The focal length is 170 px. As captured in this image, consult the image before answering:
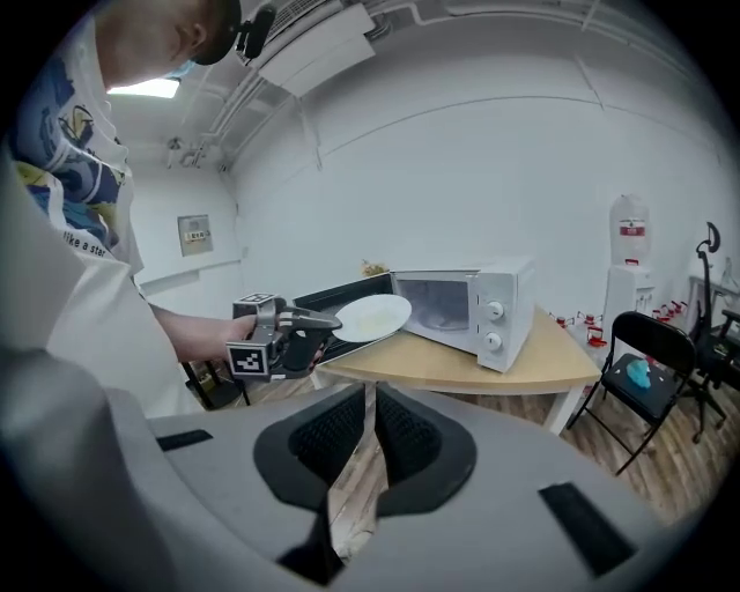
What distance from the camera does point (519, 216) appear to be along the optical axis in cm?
92.3

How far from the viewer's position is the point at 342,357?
0.592m

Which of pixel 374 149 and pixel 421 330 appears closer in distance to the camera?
pixel 421 330

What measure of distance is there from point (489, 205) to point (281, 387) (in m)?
2.423

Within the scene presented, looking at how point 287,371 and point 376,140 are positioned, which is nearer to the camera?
point 287,371

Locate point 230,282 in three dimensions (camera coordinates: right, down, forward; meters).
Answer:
(-2.106, -0.189, 2.217)

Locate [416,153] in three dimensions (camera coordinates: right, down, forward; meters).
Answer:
(0.346, -1.073, 1.086)

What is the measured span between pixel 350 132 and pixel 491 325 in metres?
1.833

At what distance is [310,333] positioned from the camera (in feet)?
0.950

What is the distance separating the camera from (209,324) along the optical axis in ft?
0.686

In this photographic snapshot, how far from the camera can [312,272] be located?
5.887 feet

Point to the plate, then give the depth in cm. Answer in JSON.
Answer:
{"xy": [372, 316], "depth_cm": 32.7}

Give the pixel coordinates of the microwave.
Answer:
(468, 305)

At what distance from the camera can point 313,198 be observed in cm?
156.5

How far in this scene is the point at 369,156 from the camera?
1.239 meters

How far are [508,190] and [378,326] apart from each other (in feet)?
4.422

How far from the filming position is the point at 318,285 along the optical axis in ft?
5.922

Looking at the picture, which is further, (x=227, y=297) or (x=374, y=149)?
(x=227, y=297)

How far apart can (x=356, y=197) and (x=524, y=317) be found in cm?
144.9

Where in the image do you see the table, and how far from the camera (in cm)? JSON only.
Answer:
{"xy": [463, 364], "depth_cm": 43.3}
